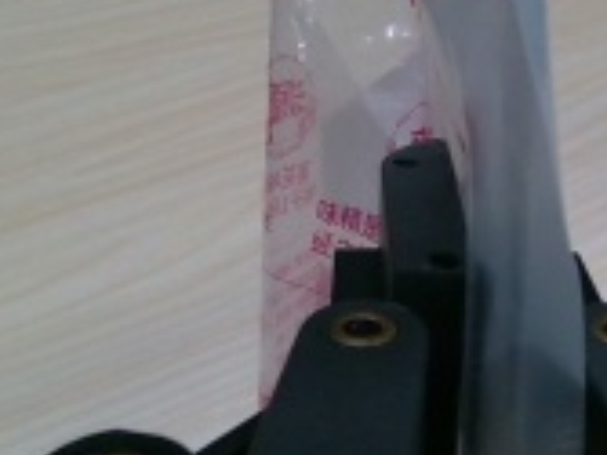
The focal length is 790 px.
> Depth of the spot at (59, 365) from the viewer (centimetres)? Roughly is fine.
29 centimetres
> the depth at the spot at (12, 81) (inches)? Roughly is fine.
16 inches
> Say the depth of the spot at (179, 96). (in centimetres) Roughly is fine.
39 centimetres
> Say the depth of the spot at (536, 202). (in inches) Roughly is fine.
3 inches
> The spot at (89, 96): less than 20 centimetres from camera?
No
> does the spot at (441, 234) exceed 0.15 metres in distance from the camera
No
